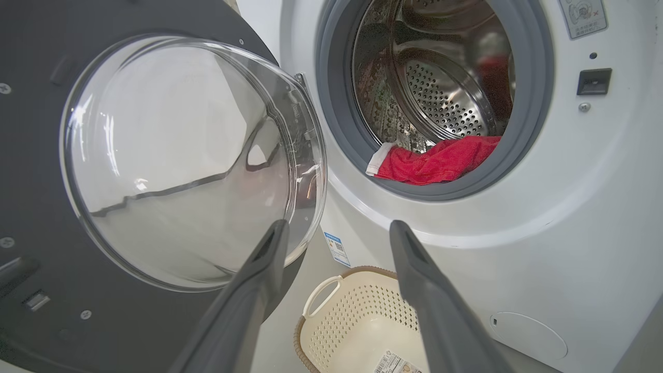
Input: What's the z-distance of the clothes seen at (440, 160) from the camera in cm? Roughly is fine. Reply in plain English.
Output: Estimated at 38 cm.
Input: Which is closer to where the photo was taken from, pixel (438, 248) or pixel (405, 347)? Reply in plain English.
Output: It's pixel (438, 248).
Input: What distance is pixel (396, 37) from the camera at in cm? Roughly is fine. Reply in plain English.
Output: Estimated at 55 cm.
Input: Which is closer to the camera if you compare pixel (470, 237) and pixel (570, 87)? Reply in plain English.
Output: Closer: pixel (570, 87)
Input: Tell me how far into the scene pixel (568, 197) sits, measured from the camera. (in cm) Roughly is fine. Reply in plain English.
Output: Pixel (568, 197) sits about 25 cm away.
